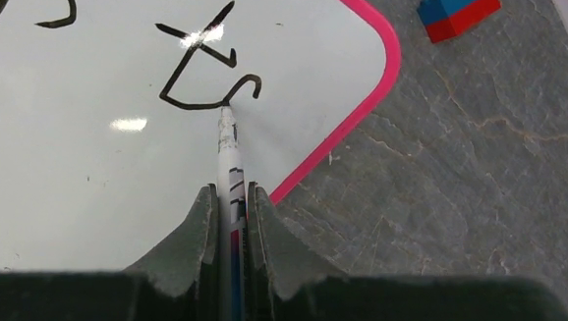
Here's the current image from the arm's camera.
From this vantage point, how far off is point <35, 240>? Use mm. Somewhere near 234 mm.
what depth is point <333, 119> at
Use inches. Looks like 7.5 in.
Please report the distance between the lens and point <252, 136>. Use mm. It's 195 mm away.
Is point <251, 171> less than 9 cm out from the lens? No.
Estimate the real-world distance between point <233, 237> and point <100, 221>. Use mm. Around 156 mm, point to point.
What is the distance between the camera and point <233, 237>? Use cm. Looks like 9.7 cm.
